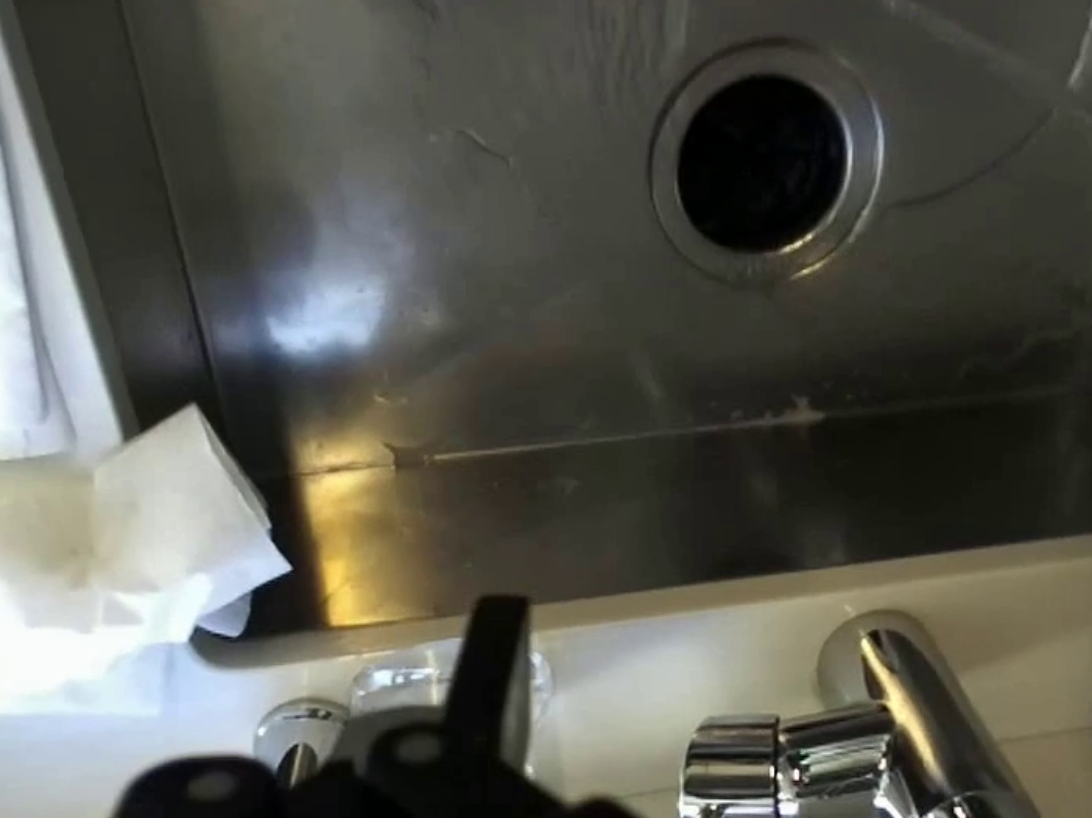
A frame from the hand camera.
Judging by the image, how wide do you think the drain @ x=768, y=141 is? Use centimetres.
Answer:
Maybe 12 centimetres.
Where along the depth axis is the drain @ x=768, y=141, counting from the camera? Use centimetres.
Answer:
Close to 56 centimetres.
